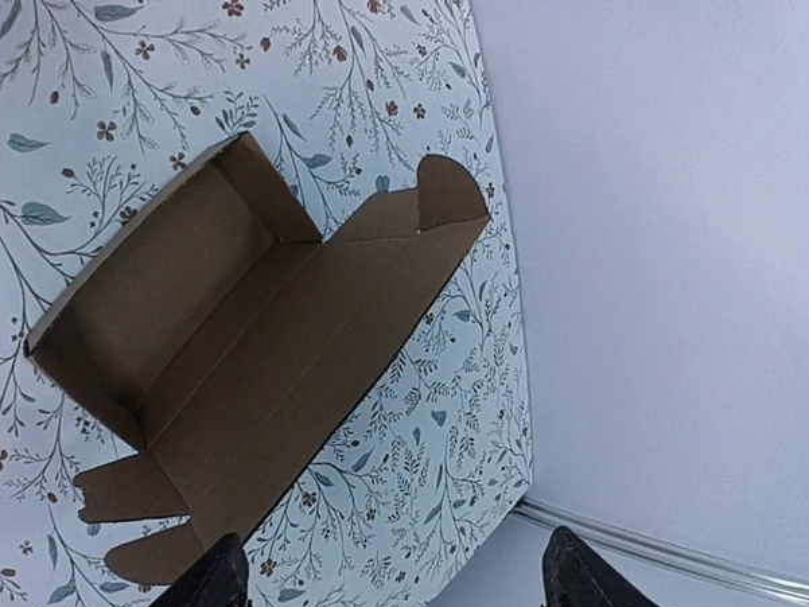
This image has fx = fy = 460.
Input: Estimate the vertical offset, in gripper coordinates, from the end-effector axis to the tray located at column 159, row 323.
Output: Move 3.1 centimetres down.
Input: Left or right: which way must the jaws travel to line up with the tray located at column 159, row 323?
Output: I'd say left.
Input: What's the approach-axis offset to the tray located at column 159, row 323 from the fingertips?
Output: Approximately 19.0 centimetres.
